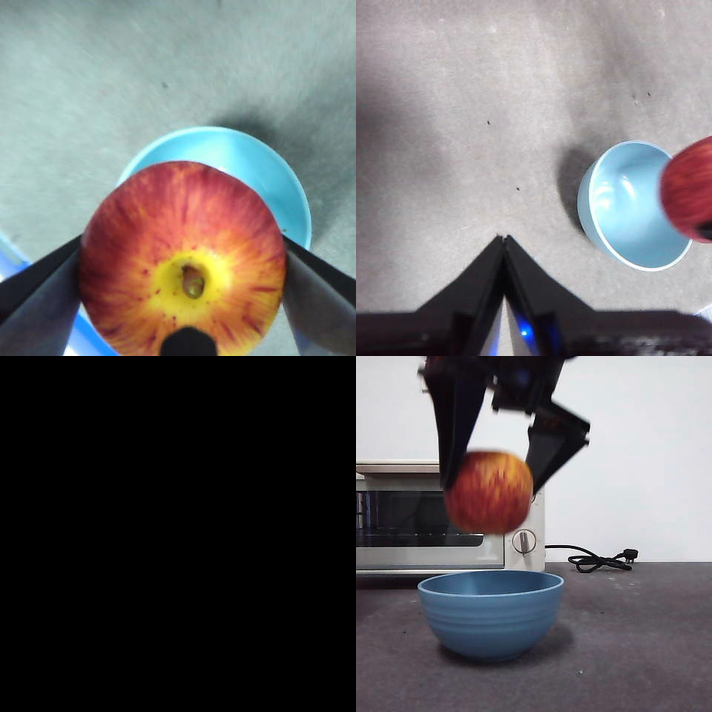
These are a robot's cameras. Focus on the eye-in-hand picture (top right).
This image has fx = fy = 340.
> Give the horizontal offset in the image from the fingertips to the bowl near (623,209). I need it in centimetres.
13.1 cm to the right
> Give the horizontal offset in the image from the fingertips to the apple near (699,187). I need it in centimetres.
12.2 cm to the right
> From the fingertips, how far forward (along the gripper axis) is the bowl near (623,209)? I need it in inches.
9.1 in
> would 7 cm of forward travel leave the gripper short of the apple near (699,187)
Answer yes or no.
yes
